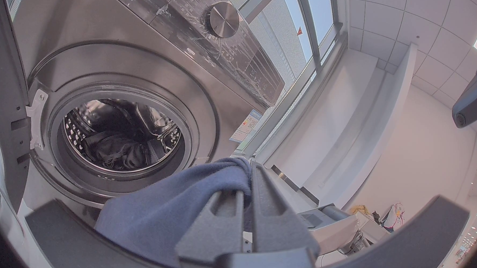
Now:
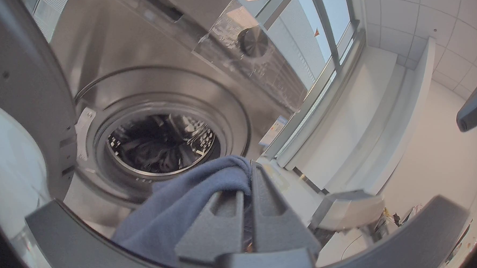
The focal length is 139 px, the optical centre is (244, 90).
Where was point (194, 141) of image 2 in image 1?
[164, 136]
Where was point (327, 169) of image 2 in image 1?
[306, 167]
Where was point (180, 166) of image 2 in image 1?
[148, 163]
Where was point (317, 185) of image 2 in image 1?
[296, 183]
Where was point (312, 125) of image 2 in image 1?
[291, 123]
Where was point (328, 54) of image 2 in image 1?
[310, 54]
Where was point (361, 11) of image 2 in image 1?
[345, 14]
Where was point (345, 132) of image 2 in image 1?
[323, 131]
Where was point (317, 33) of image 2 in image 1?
[300, 32]
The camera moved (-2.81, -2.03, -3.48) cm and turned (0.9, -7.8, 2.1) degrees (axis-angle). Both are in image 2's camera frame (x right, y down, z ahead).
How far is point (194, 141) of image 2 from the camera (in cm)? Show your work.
Match in image 1: (164, 136)
Lens distortion: too large to triangulate
Depth by eye ≈ 63.5 cm
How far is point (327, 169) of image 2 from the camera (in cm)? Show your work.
Match in image 1: (306, 167)
Lens distortion: too large to triangulate
Depth by eye ≈ 190.8 cm
